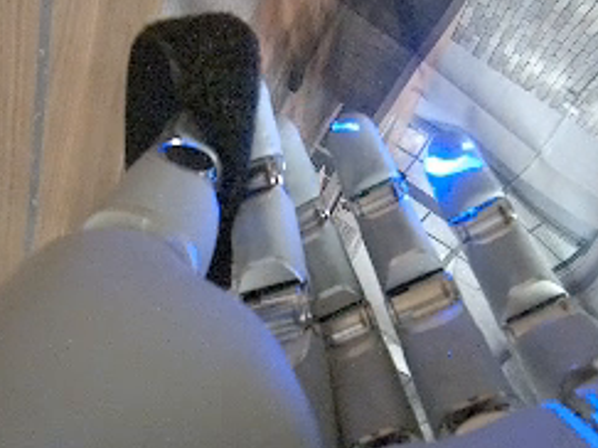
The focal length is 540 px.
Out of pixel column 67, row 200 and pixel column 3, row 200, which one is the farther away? pixel column 67, row 200
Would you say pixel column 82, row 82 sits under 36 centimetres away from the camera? no
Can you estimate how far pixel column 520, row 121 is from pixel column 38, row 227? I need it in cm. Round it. about 57 centimetres
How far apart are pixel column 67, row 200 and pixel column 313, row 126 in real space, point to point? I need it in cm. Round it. about 33 centimetres
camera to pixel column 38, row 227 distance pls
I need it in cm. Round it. about 62 centimetres
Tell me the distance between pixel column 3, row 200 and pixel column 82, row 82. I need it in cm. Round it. about 14 centimetres
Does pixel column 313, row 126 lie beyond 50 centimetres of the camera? yes
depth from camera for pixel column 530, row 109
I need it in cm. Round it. about 68 centimetres
